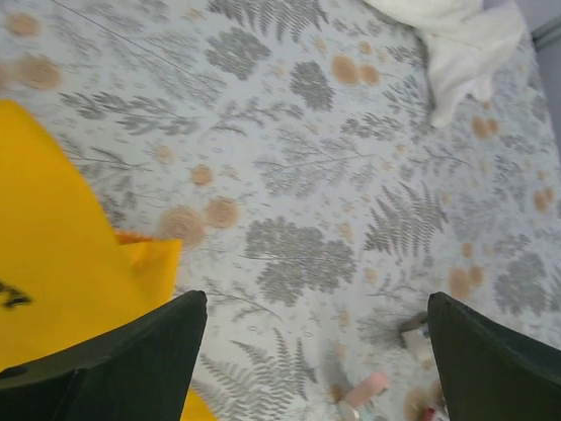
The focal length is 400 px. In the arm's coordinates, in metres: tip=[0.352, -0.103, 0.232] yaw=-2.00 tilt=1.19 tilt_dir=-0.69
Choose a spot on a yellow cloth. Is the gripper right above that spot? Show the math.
Yellow cloth: pixel (75, 280)
Going straight down, the gripper lands at: (177, 322)
Error right in the picture ~ -0.077 m
Error up in the picture ~ 0.019 m
Picture right, in the arm's axes = (cos(yaw), sin(yaw)) = (cos(-2.00), sin(-2.00)) = (-0.416, -0.909)
Picture up, in the arm's axes = (-sin(yaw), cos(yaw)) = (0.909, -0.416)
Move = error right * picture right + error up * picture up = -0.077 * (-0.416, -0.909) + 0.019 * (0.909, -0.416) = (0.049, 0.062) m
Target = tip + move = (0.352, -0.103) + (0.049, 0.062) = (0.401, -0.041) m
Distance to move = sqrt(0.049**2 + 0.062**2) = 0.079 m
Lined up (within 0.02 m)? 0.079 >= 0.02, so no
